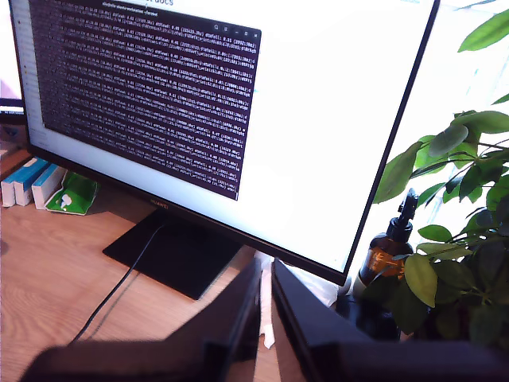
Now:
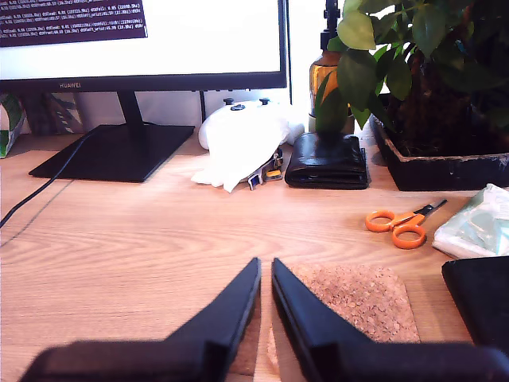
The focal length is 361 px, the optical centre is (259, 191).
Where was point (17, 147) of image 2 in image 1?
[96, 204]
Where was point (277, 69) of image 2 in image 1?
[341, 271]
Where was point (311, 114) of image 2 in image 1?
[361, 277]
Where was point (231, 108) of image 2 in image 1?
hidden
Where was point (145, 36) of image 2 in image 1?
[235, 199]
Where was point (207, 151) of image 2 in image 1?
hidden
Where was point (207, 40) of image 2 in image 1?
[287, 223]
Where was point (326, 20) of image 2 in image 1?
[399, 213]
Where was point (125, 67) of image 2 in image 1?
[210, 211]
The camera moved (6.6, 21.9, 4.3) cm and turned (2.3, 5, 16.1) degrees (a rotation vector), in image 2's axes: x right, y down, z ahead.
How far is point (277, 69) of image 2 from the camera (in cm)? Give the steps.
Same point in image 1: (341, 271)
Lens distortion: small
Without the rotation = (341, 271) rotated by (-2.3, -5, -16.1) degrees = (330, 263)
Parallax in y = 263 - 69 = 194 px
Pixels from centre = 263 - 191 = 72 px
Depth = (focal length · move down - pixels from centre · move ahead) / parallax = (361 · 21.9 - 72 · 4.3) / 194 = (7905.9 - 309.6) / 194 = 7596.3 / 194 = 39.2 cm
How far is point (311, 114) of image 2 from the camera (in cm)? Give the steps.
Same point in image 1: (361, 277)
Lens distortion: small
Without the rotation = (361, 277) rotated by (-2.3, -5, -16.1) degrees = (350, 263)
Parallax in y = 263 - 114 = 149 px
Pixels from centre = 263 - 191 = 72 px
Depth = (focal length · move down - pixels from centre · move ahead) / parallax = (361 · 21.9 - 72 · 4.3) / 149 = (7905.9 - 309.6) / 149 = 7596.3 / 149 = 51.0 cm
